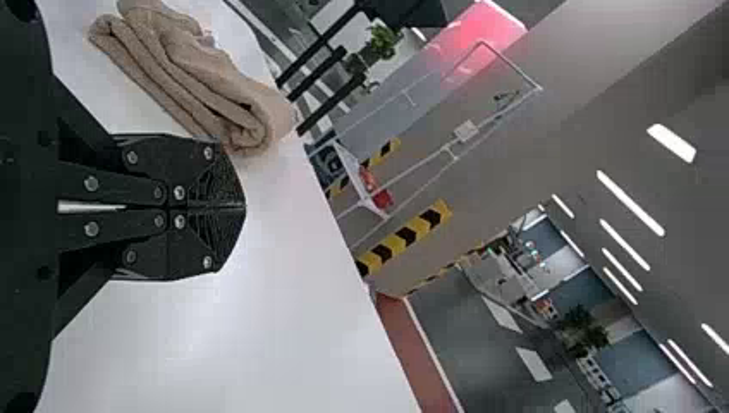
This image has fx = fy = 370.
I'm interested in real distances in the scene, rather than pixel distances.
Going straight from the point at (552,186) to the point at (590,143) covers 38 cm.
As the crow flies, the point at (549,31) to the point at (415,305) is 233 cm.
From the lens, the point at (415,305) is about 333 cm away.
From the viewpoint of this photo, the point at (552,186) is 258 cm away.
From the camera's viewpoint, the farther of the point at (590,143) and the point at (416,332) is the point at (416,332).
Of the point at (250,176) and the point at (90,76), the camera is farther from the point at (250,176).
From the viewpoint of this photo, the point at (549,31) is 226 cm away.
